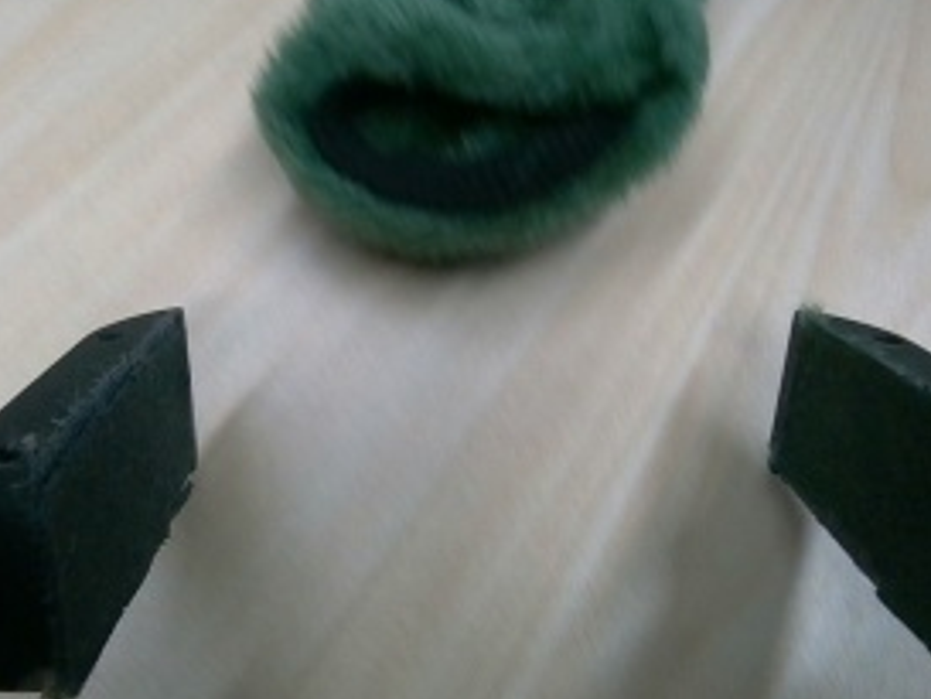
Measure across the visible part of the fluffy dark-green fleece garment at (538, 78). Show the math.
Real size ≈ 6.5 cm
Edges: (260, 78), (704, 78)
Size in the image = 704 - 260 = 444 px
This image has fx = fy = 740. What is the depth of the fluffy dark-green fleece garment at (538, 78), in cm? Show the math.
Distance from the camera = focal length × real size / size in the image = 740 × 6.5 / 444 = 10.8 cm
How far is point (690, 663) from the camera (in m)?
0.093
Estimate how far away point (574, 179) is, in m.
0.106
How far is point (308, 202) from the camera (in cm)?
12.5
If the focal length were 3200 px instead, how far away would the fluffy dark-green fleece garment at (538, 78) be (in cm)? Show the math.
Distance from the camera = focal length × real size / size in the image = 3200 × 6.5 / 444 = 46.8 cm
